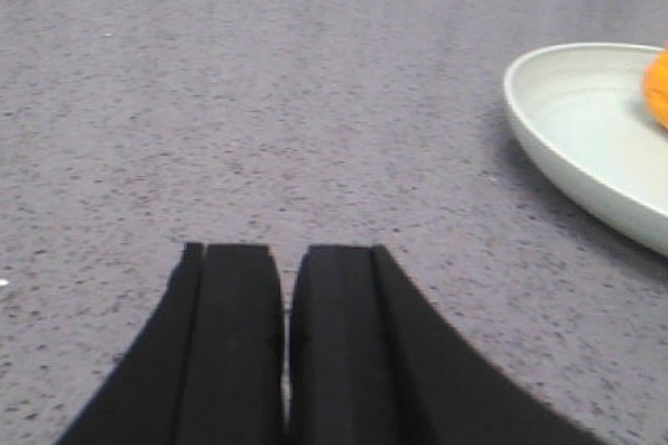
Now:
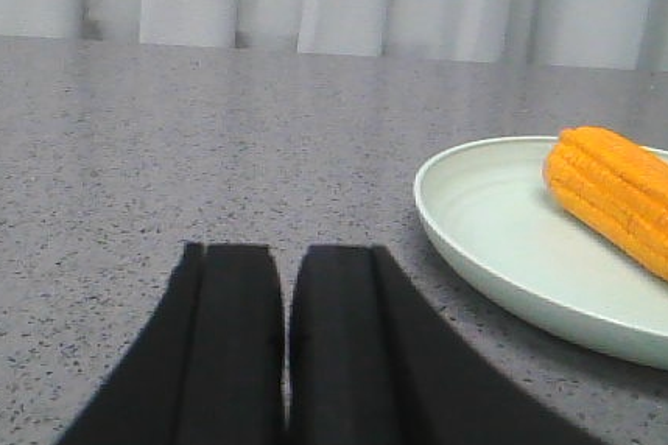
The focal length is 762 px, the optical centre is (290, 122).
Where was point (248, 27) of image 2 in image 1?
out of view
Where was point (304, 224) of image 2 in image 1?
[381, 109]
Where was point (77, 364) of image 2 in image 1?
[148, 214]
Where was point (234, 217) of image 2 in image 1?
[309, 94]
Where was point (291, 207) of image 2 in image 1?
[368, 91]
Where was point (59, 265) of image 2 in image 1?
[133, 119]
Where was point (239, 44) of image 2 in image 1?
out of view
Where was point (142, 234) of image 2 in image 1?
[216, 99]
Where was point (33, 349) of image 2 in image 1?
[106, 194]
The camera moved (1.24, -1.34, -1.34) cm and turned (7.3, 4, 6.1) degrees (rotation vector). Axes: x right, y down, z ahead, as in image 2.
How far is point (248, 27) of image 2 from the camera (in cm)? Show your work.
Match in image 1: out of view, so can't triangulate
Estimated depth ≈ 72.4 cm
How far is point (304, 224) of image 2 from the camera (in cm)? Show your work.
Match in image 1: (381, 109)
Lens distortion: small
With the camera's turn undone = (381, 109) rotated by (-7.3, -4, -6.1) degrees = (331, 199)
Parallax in x = 331 − 304 = 27 px
Pixels from centre = 331 − 290 = 41 px
Depth = (focal length × move right − pixels from centre × move ahead) / parallax = (762 × 1.24 − 41 × (-1.34)) / 27 = (944.88 − (-54.94)) / 27 = 999.82 / 27 = 37.0 cm
